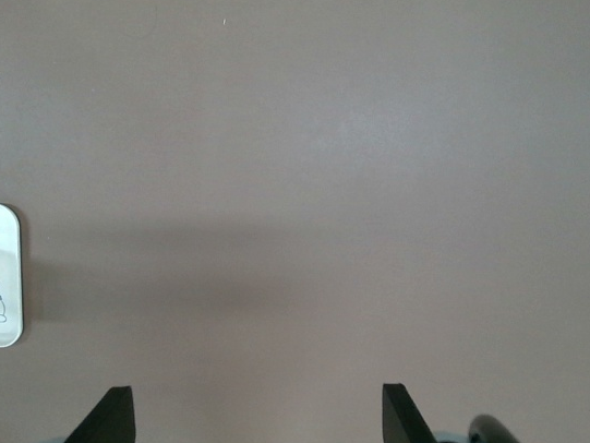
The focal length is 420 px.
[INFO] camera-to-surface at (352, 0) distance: 56.9 cm.
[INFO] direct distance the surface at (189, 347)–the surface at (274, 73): 41.6 cm.
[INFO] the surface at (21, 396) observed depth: 64.2 cm.
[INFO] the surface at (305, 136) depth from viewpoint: 59.0 cm.
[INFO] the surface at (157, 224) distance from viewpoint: 60.7 cm.
